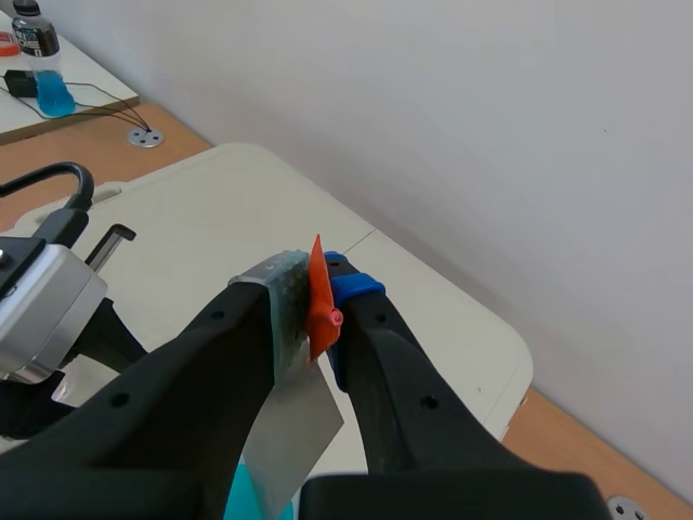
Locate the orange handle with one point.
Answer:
(322, 298)

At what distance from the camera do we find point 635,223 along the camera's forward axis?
515 mm

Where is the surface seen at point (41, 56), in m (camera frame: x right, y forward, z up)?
(-0.620, 0.832, 0.400)

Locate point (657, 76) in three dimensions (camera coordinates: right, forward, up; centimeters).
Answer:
(31.5, 43.2, 18.8)

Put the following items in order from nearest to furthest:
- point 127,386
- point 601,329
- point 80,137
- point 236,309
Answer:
point 127,386 < point 236,309 < point 601,329 < point 80,137

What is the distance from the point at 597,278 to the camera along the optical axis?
579 mm

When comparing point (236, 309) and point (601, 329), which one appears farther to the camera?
point (601, 329)

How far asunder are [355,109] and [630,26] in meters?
0.381

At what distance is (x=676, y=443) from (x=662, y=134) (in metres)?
0.474

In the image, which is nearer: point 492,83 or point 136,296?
point 136,296

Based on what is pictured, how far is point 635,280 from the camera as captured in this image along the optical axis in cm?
54.9

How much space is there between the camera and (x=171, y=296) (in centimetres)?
46.2

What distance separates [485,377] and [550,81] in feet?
1.159

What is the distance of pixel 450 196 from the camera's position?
657 mm

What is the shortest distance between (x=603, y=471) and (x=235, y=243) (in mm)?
679

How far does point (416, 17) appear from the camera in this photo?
55.2 centimetres

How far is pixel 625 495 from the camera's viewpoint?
66.0 centimetres

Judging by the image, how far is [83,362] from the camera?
0.395 m
